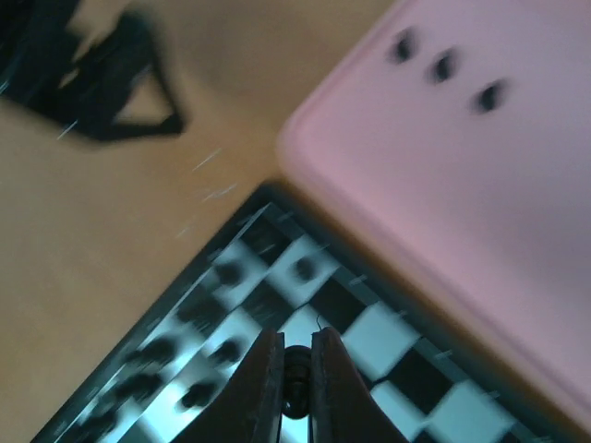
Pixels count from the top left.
* **depth reading for point 126,275 (centimeters):** 27.4
* **depth at point 500,360 (centimeters):** 21.3
* **proximity winner point 244,99 vs point 496,389:** point 496,389
* **closest to lens, point 61,315 or point 427,212:** point 427,212
* **distance from point 106,381 to point 126,275 (centimeters):** 7.4
* **estimated depth of point 106,381 (centimeters):** 24.2
